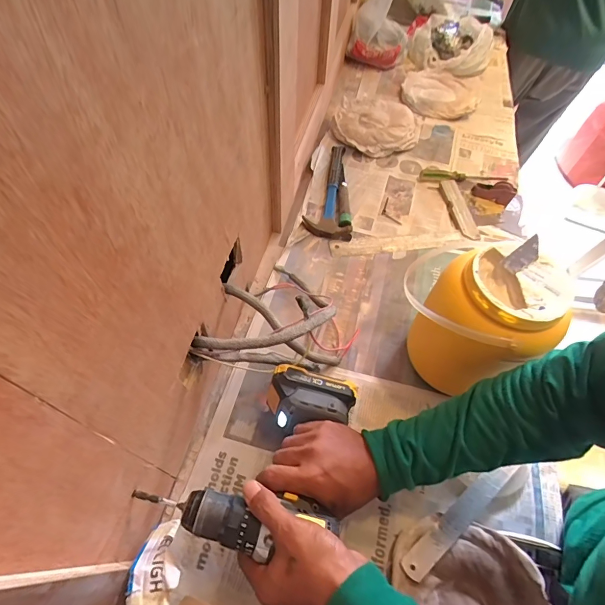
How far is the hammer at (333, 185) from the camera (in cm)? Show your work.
Edges: (336, 145), (345, 241)
Actual size across the line of sight ≈ 21.0 cm
Apparent size = √((345 − 336)² + (241 − 145)²) = 96 px
Focal length ≈ 370 px
Distance from the camera = focal length × actual size ÷ apparent size = 370 × 21.0 ÷ 96 = 80.9 cm
